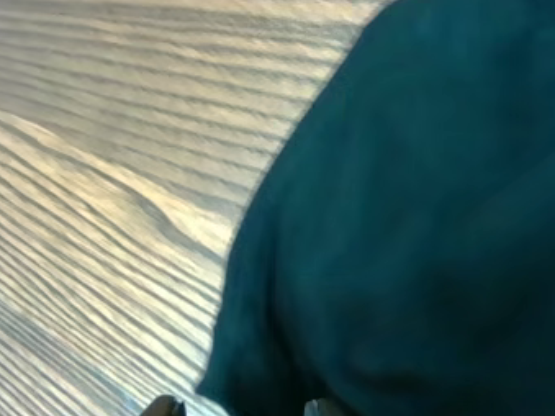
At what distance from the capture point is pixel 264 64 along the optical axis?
0.195 m

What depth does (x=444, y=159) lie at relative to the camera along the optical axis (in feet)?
0.537

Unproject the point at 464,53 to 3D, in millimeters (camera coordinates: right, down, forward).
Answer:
(56, -47, 167)

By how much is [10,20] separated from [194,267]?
155mm

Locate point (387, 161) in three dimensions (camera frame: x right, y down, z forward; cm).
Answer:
(3.4, -1.4, 16.8)

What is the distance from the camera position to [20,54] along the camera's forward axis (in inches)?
9.30

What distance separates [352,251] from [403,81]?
0.056 meters

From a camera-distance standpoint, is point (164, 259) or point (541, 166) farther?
point (164, 259)

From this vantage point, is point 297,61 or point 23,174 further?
point 23,174

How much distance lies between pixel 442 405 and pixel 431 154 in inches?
2.88

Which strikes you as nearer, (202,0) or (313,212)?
(313,212)

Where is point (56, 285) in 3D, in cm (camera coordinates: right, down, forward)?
(-8.8, 3.1, 20.4)

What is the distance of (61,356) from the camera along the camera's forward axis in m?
0.197

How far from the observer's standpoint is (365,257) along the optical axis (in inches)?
6.47

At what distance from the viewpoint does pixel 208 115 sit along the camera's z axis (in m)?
0.198

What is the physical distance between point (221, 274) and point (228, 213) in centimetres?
2.1

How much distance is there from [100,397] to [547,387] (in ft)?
0.479

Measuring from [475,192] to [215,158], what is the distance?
8.9cm

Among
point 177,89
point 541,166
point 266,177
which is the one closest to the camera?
point 541,166

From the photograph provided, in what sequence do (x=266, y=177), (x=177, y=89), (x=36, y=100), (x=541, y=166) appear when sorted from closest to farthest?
(x=541, y=166) < (x=266, y=177) < (x=177, y=89) < (x=36, y=100)

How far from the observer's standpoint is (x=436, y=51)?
169 millimetres

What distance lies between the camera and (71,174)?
213 mm

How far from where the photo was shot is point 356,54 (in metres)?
0.181
